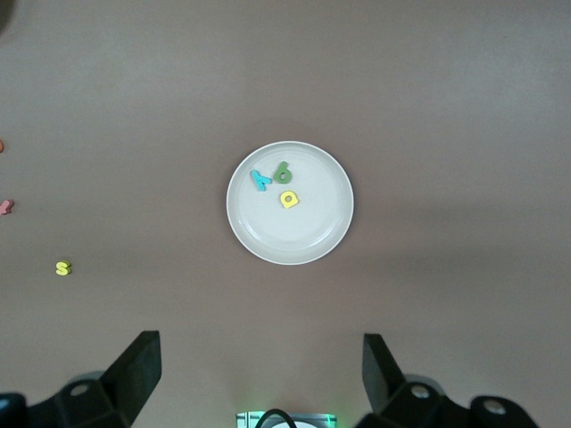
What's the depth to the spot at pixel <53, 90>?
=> 52.3 cm.
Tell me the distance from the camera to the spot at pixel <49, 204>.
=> 57.0 cm.
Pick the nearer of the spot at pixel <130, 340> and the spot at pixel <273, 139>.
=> The spot at pixel <273, 139>.
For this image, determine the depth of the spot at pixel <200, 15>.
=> 49.2 cm.
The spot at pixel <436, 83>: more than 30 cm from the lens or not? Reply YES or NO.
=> YES.
